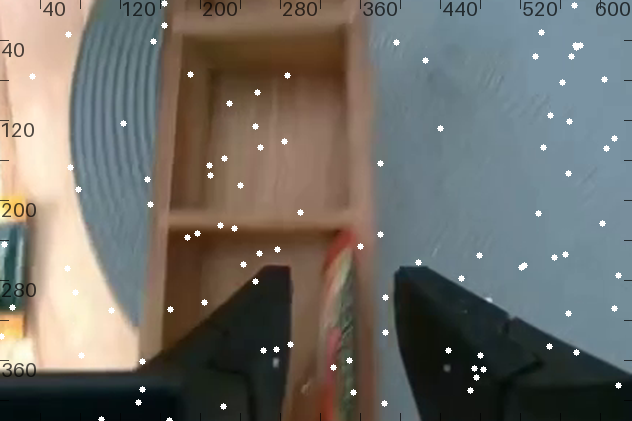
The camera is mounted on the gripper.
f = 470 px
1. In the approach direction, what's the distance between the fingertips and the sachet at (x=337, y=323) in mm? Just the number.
29
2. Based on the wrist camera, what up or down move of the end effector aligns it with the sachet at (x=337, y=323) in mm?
down by 34
